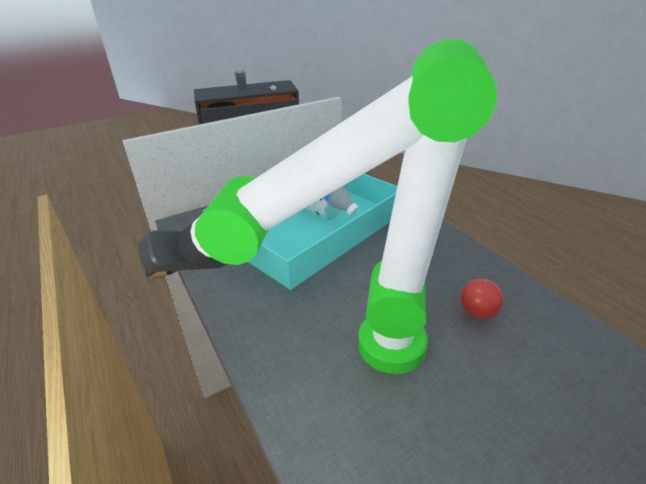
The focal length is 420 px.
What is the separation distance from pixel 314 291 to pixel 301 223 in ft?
0.84

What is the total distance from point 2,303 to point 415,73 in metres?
2.56

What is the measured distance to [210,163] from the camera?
1229 mm

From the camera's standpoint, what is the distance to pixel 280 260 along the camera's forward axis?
2.794 ft

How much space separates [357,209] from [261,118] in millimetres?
457

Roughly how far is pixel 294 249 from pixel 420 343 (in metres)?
0.39

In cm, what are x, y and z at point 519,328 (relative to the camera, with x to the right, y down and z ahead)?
(36.2, 16.0, 77.3)

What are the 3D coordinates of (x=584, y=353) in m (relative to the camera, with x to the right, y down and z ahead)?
(0.450, 0.193, 0.723)

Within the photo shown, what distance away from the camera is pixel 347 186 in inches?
47.27

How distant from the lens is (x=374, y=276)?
0.69 meters

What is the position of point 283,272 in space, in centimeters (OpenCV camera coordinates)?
(-8.2, 6.2, 86.5)

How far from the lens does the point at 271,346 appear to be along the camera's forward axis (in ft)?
2.47

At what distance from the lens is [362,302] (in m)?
0.84

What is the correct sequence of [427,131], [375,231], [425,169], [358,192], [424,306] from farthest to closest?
[358,192], [375,231], [424,306], [425,169], [427,131]

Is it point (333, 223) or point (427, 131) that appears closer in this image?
point (427, 131)

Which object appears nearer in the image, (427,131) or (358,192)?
(427,131)

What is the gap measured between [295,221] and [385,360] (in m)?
0.50

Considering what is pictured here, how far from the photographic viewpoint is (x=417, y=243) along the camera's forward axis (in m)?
0.57

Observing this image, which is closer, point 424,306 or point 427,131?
point 427,131

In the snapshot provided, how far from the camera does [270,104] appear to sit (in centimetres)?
239.2

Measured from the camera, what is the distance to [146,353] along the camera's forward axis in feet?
6.29

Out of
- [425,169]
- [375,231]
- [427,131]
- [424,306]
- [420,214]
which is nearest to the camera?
[427,131]

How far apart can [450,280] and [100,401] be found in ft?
2.31
